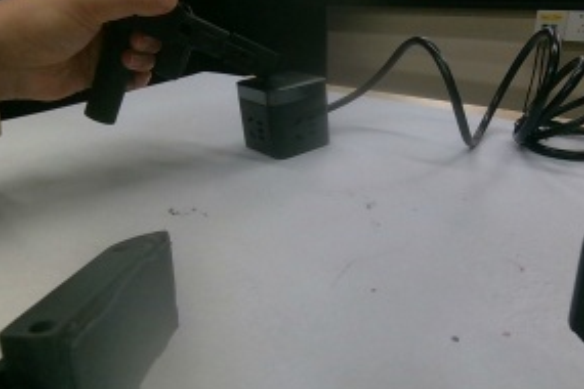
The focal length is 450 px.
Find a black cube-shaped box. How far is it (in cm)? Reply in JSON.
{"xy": [281, 99], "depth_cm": 34.5}
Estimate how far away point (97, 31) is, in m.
0.298
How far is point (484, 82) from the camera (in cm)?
147.5
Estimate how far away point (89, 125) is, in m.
0.476
